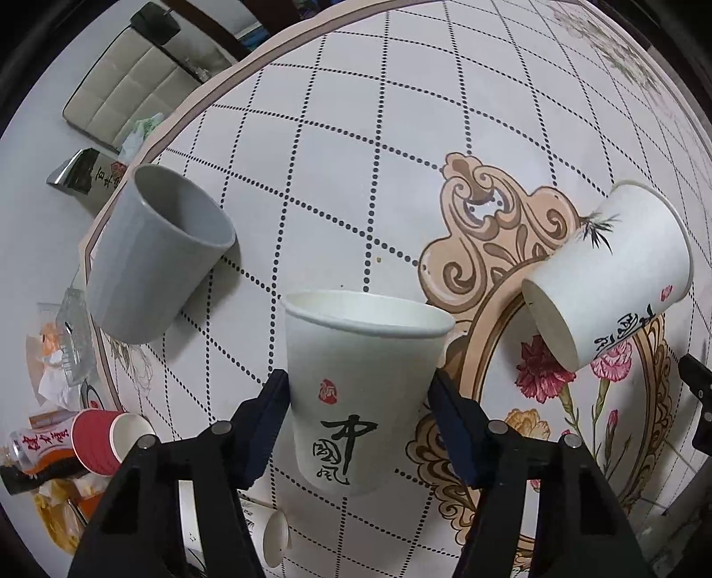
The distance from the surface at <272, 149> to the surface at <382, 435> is 192mm.
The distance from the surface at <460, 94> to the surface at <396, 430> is 207mm.
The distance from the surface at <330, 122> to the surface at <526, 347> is 191mm.
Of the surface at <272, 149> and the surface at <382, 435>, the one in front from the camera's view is the surface at <382, 435>.
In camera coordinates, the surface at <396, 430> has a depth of 101mm.
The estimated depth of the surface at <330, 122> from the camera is 160mm.
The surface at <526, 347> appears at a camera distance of 133mm.
